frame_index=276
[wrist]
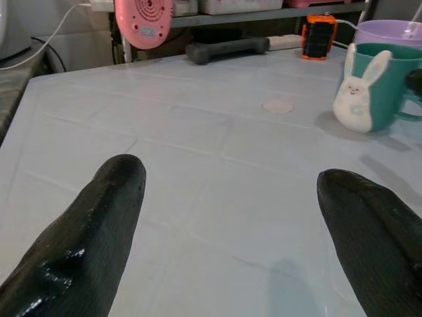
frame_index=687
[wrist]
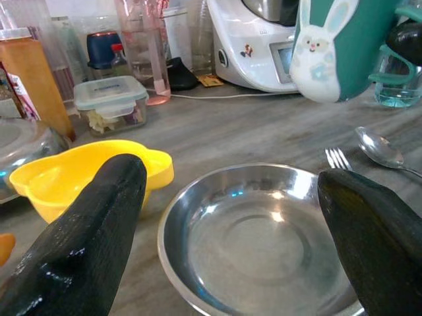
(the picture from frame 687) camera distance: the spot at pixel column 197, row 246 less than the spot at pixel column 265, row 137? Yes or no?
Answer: Yes.
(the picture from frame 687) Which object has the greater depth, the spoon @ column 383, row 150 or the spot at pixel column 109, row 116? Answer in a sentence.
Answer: For the spoon @ column 383, row 150 versus the spot at pixel column 109, row 116, the deeper object is the spot at pixel column 109, row 116.
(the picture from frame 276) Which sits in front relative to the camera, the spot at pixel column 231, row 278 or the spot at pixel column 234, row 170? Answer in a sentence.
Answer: Measured from the camera, the closer of the spot at pixel column 231, row 278 and the spot at pixel column 234, row 170 is the spot at pixel column 231, row 278.
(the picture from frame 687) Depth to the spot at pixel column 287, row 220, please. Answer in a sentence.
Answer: From where the picture was taken, the spot at pixel column 287, row 220 is about 236 millimeters away.
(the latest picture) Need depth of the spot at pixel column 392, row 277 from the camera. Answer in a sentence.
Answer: Looking through the camera, the spot at pixel column 392, row 277 is about 64 millimeters away.
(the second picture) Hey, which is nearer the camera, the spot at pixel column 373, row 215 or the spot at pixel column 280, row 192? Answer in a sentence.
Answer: Of the spot at pixel column 373, row 215 and the spot at pixel column 280, row 192, nearest the camera position is the spot at pixel column 373, row 215.
